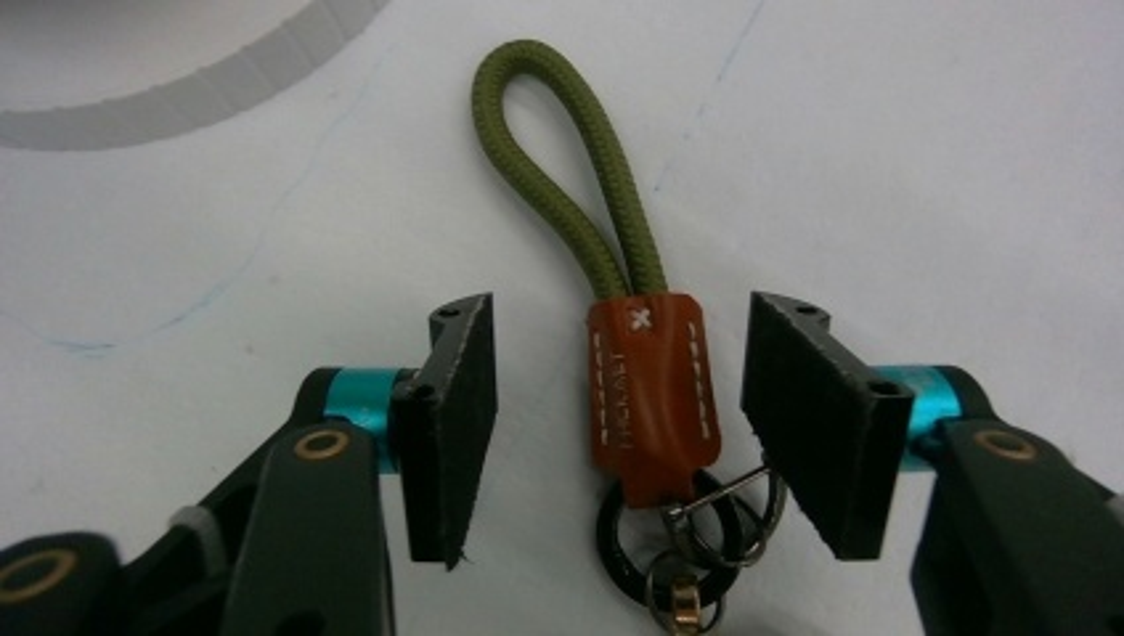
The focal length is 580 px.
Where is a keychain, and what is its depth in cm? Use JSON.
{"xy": [653, 414], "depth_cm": 10.4}
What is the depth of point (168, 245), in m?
0.126
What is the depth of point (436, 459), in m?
0.068
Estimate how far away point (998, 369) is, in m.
0.119
